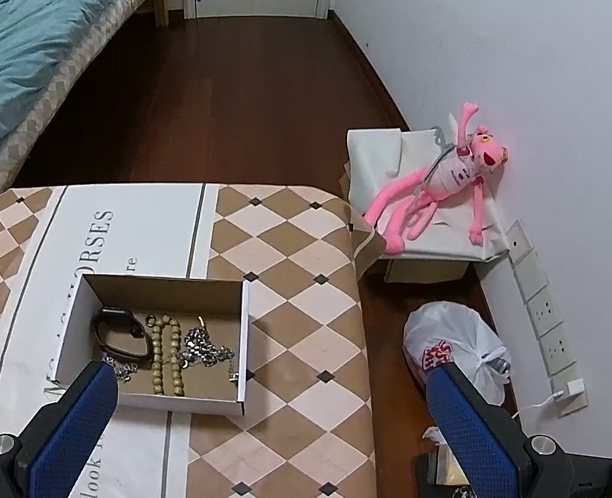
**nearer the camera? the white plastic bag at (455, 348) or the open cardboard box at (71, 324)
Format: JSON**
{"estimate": "open cardboard box"}

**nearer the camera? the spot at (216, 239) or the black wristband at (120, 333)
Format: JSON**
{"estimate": "black wristband at (120, 333)"}

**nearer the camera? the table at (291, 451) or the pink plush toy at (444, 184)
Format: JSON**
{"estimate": "table"}

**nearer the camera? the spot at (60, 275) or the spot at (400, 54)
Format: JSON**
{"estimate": "spot at (60, 275)"}

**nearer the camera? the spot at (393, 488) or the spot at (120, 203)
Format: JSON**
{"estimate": "spot at (120, 203)"}

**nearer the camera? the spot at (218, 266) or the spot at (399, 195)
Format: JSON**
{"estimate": "spot at (218, 266)"}

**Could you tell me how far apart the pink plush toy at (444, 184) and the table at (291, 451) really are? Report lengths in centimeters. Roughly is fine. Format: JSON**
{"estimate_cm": 74}

